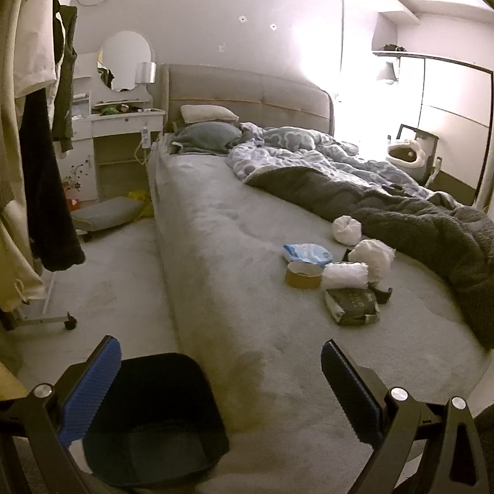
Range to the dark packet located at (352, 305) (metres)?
0.289 m.
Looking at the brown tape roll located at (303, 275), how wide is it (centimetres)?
5.3 cm.
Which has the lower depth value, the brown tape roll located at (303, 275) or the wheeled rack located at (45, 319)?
The brown tape roll.
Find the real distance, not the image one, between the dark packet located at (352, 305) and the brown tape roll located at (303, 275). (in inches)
3.2 in.
